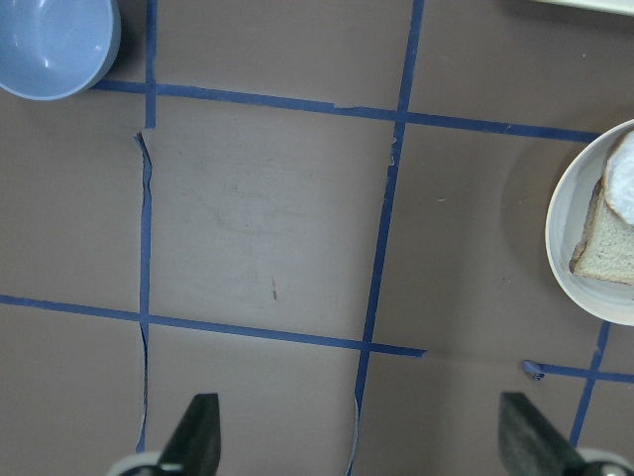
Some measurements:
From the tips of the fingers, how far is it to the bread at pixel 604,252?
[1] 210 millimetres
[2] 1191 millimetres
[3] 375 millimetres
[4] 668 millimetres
3

